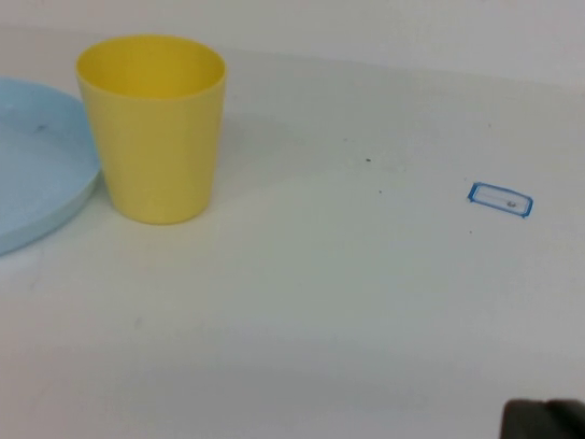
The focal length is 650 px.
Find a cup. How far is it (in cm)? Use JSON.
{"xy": [155, 127], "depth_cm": 32.5}
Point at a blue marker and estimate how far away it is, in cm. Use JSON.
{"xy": [501, 199], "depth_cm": 41.8}
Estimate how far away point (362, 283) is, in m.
0.35
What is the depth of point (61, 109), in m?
0.44
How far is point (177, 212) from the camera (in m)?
0.38
